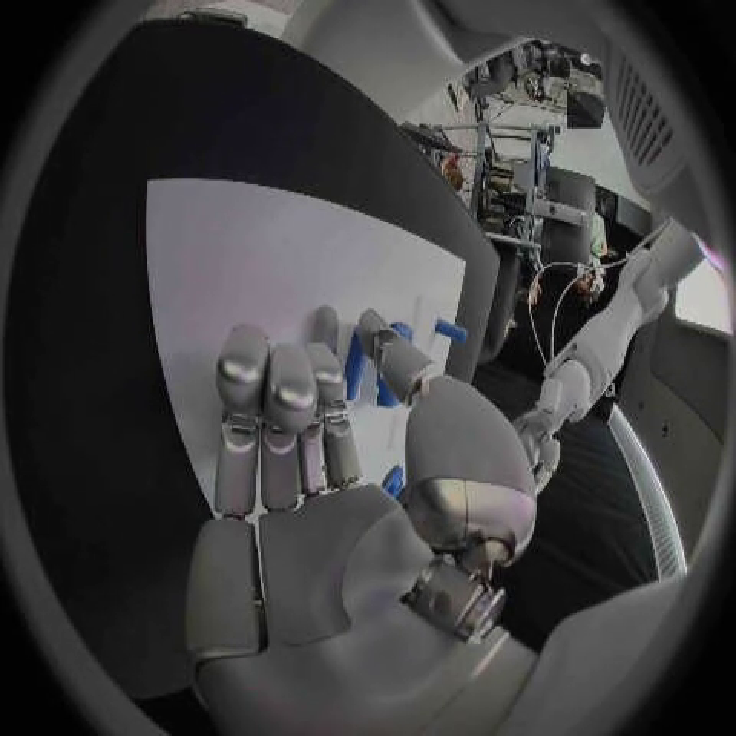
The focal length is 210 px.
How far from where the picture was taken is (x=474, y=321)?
46.9 centimetres

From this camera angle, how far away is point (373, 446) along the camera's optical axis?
0.249 meters

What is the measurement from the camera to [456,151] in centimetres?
74.0

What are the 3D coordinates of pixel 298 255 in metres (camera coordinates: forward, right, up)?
(0.112, -0.038, 0.053)

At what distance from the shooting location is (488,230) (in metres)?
1.081

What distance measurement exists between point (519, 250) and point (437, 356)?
54.45 inches

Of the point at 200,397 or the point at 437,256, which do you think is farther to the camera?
the point at 437,256

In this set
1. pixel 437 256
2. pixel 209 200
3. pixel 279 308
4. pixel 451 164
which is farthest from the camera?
pixel 451 164

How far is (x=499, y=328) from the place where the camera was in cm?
125.1

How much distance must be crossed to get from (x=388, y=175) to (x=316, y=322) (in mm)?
118

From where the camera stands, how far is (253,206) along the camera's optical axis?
0.084 m

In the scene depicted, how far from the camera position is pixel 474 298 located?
0.416 metres

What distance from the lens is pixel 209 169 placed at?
0.063 metres

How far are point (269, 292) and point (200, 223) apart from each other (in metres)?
0.048

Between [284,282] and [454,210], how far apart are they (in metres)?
0.258

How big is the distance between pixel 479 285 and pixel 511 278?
1.058 m

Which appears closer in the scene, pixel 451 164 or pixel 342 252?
pixel 342 252

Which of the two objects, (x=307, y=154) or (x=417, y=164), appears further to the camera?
(x=417, y=164)

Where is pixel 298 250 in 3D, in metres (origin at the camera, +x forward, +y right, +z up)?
(0.111, -0.038, 0.055)

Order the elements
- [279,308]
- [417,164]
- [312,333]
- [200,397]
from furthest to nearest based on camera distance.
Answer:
[417,164] → [312,333] → [279,308] → [200,397]

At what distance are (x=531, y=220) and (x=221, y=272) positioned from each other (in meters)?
1.443

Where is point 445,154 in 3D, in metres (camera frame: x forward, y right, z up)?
(1.119, 0.603, 1.244)

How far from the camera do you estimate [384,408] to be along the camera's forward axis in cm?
23.8
